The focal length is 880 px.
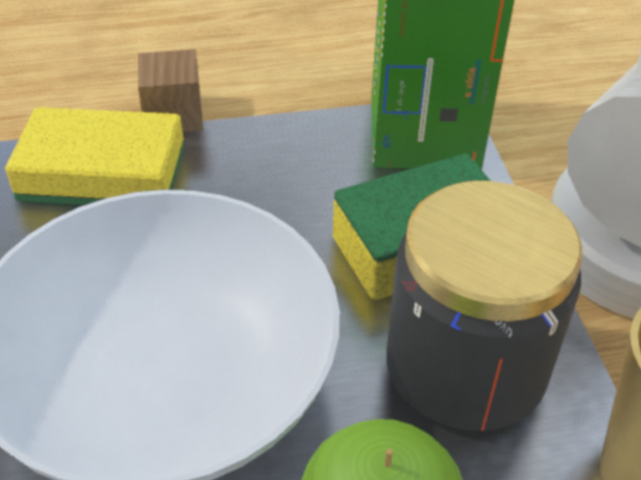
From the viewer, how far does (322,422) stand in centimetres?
45.1

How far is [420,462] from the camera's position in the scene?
1.189 feet

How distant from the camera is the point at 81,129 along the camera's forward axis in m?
0.57

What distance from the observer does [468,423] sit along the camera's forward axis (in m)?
0.44

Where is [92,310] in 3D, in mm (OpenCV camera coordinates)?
(-128, 40, 488)

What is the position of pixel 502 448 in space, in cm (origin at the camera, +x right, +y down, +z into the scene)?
(9.1, 10.4, 44.2)

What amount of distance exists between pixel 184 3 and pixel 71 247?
324mm

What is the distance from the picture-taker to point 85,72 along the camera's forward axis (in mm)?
665

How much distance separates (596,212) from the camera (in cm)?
48.2

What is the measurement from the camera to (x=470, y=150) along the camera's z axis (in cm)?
57.8

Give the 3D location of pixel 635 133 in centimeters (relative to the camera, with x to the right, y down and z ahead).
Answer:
(15.6, -5.3, 43.8)

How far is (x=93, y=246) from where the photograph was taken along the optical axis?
1.625ft

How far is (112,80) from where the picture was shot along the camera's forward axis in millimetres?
658
